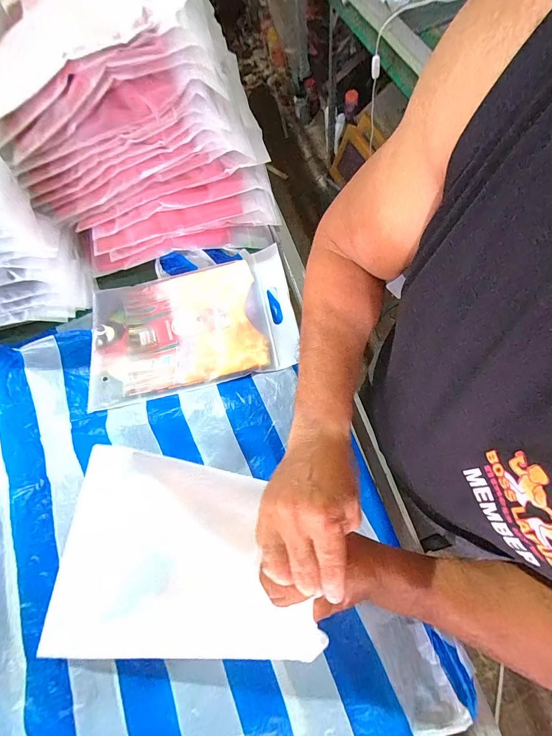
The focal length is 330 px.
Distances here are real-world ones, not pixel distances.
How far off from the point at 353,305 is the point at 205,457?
1.062 feet

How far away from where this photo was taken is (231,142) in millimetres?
530

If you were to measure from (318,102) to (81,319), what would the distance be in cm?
250.7

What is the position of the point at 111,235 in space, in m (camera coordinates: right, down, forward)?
(-0.289, -0.239, 0.605)

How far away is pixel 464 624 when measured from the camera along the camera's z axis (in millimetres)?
294

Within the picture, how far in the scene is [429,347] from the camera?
247 millimetres

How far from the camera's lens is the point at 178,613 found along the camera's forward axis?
0.369 m

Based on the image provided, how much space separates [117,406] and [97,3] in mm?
573

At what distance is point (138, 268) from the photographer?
67.0 cm

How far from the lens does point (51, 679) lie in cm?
43.9

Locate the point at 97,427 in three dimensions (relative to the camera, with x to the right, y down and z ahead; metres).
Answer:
(-0.278, 0.092, 0.548)

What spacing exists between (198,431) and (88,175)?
0.442 metres

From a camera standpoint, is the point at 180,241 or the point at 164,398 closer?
the point at 164,398

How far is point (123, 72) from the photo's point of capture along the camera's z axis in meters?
0.434

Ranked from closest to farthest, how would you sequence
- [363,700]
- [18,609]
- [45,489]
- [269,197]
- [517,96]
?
[517,96]
[363,700]
[18,609]
[45,489]
[269,197]

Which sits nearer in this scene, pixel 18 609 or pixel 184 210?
pixel 18 609

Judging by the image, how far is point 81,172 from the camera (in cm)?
53.1

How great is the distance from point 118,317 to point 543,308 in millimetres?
625

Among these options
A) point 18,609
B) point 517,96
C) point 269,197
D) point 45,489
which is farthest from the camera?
point 269,197

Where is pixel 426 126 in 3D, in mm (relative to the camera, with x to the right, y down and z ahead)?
(101, -161, 210)

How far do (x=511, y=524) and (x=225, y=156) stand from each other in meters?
0.614

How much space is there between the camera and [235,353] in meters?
0.571

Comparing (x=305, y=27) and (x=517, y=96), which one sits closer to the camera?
(x=517, y=96)
